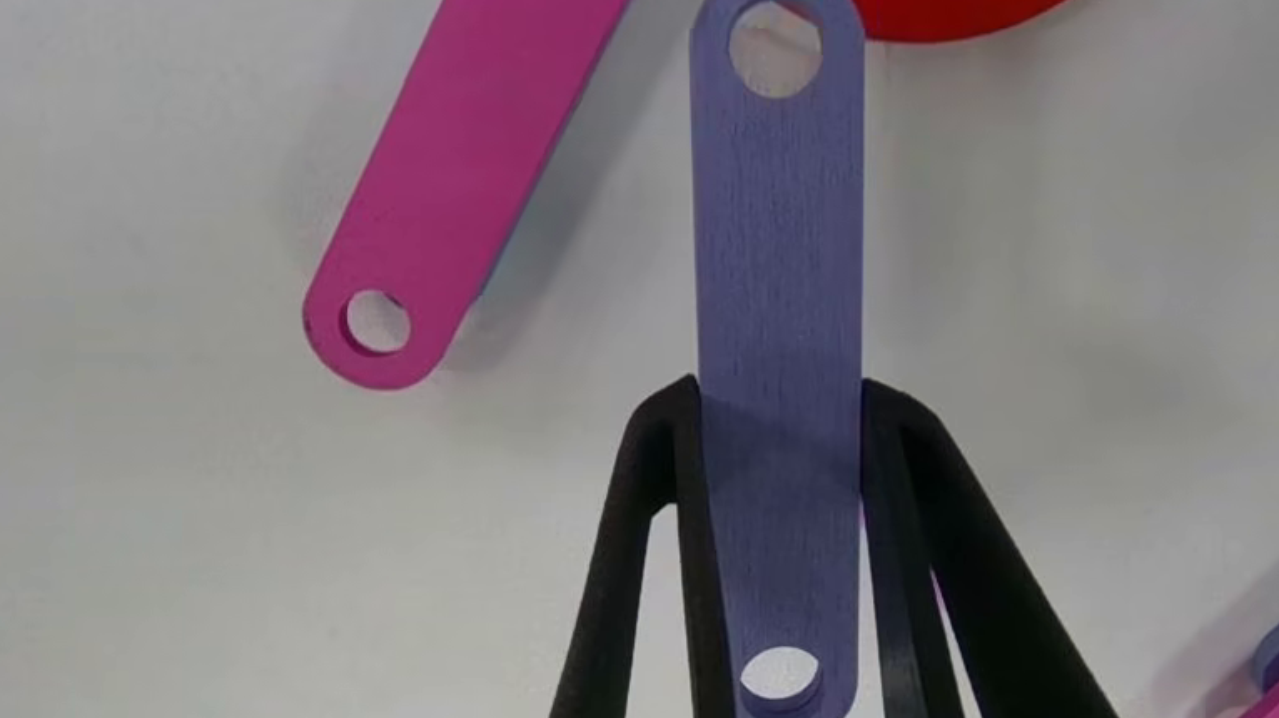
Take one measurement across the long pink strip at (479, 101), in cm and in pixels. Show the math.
Physical size ≈ 2.1 cm
Opposite edges: (410, 66), (557, 142)
Size in the image = √((557 - 410)² + (142 - 66)²) = 165 px
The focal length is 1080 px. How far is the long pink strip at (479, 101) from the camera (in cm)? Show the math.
Depth = focal length × physical size / size in the image = 1080 × 2.1 / 165 = 13.7 cm
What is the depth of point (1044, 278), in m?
0.159
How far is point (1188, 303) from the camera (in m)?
0.161
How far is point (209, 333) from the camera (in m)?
0.160
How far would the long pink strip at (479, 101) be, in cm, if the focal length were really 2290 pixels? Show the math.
Depth = focal length × physical size / size in the image = 2290 × 2.1 / 165 = 29.1 cm
